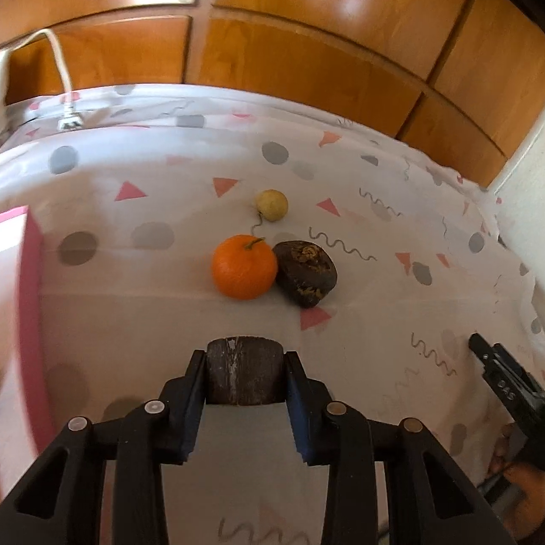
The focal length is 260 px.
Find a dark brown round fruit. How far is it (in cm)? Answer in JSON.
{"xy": [245, 372], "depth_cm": 9.4}
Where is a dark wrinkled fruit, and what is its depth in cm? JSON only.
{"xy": [304, 272], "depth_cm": 15.9}
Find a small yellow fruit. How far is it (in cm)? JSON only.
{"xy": [272, 204], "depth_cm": 19.6}
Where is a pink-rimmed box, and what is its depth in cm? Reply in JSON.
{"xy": [30, 300], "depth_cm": 11.1}
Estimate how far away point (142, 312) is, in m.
0.143
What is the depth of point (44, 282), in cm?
13.2
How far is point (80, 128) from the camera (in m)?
0.218
